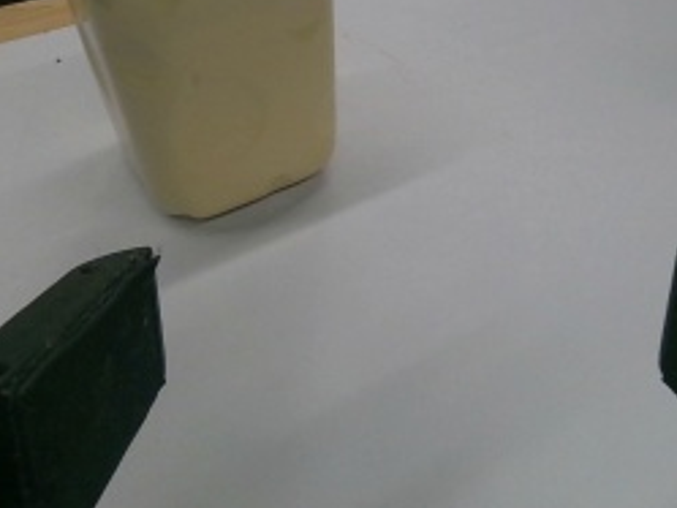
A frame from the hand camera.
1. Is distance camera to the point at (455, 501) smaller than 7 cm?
No.
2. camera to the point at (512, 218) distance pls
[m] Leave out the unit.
0.245
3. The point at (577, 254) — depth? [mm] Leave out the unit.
232
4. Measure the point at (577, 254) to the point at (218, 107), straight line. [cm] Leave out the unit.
14.8
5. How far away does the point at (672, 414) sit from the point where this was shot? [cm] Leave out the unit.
18.7
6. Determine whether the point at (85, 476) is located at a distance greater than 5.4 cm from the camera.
Yes.
